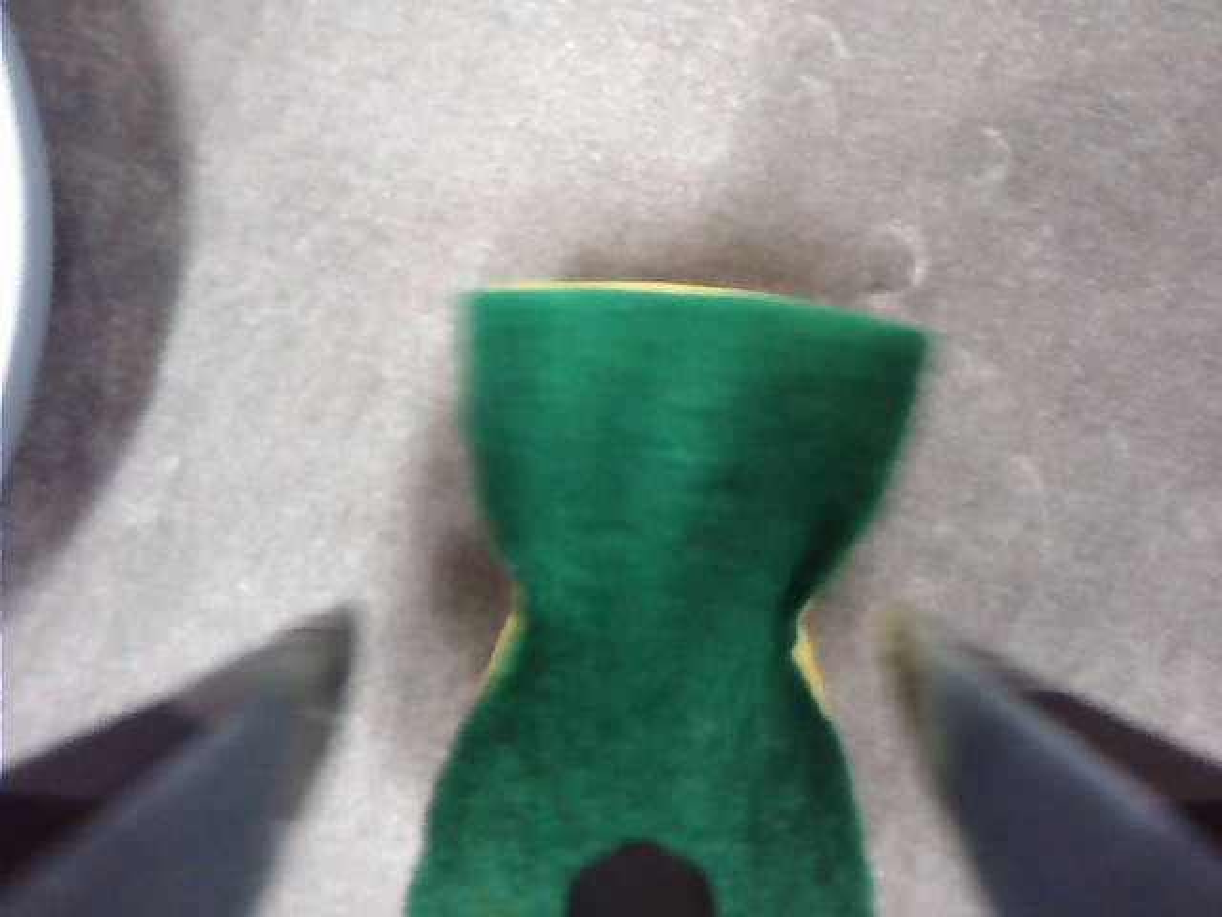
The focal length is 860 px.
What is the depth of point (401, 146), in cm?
15.6
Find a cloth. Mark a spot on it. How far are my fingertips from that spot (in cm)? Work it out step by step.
Where the fingertips would meet: pixel (625, 622), depth ≈ 13.4 cm
Cloth: pixel (678, 497), depth ≈ 11.6 cm
Ahead = object depth - fingertip depth = 11.6 - 13.4 = -1.8 cm
Right of the fingertips ≈ 0.7 cm
Down from the fingertips ≈ -2.0 cm
Straight-line distance = √(ahead² + right² + down²) = √((-1.8)² + 0.7² + (-2.0)²) = 2.8 cm
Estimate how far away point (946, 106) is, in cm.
15.3
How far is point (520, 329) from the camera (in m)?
0.119
